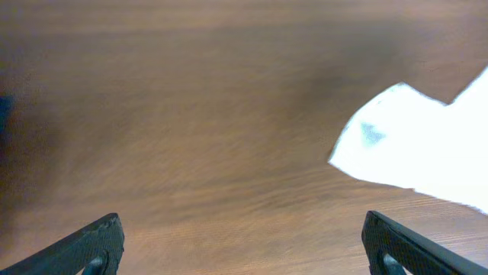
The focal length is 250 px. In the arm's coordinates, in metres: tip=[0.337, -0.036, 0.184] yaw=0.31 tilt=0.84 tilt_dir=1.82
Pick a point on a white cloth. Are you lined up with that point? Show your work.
White cloth: at (412, 143)
Where the gripper would land if it went straight down: (232, 232)
Gap right in the picture ≈ 0.240 m
Gap up in the picture ≈ 0.112 m
Picture right, in the arm's axes = (cos(yaw), sin(yaw)) = (cos(0.31), sin(0.31)) = (0.952, 0.305)
Picture up, in the arm's axes = (-sin(yaw), cos(yaw)) = (-0.305, 0.952)
Move = gap right × picture right + gap up × picture up = 0.240 × (0.952, 0.305) + 0.112 × (-0.305, 0.952) = (0.194, 0.180) m
Goal = tip + move = (0.337, -0.036) + (0.194, 0.180) = (0.531, 0.144) m
Length of the move = √(0.194² + 0.180²) = 0.265 m
Lined up (within 0.02 m)? 0.265 ≥ 0.02, so no
